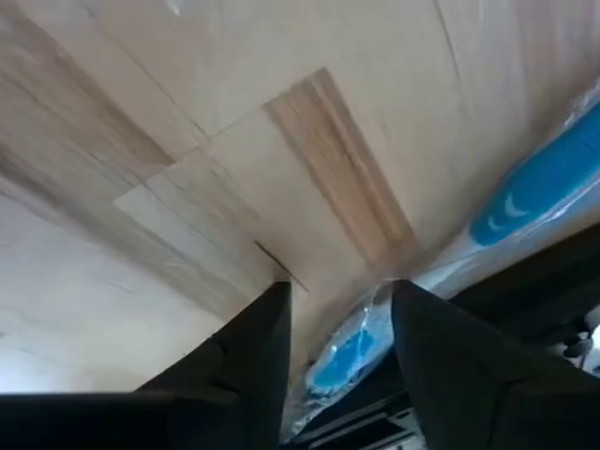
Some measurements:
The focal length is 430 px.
* **fingertips → the wrapped blue-and-white toothbrush at pixel (352, 355):** 26 millimetres
